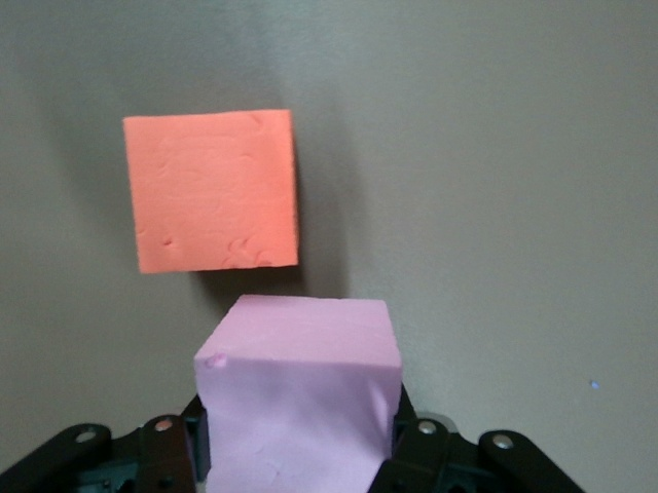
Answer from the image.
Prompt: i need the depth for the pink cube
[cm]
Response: Approx. 11.8 cm

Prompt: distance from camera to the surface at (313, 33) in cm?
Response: Approx. 19.9 cm

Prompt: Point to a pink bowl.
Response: The camera can't see the pink bowl from here.

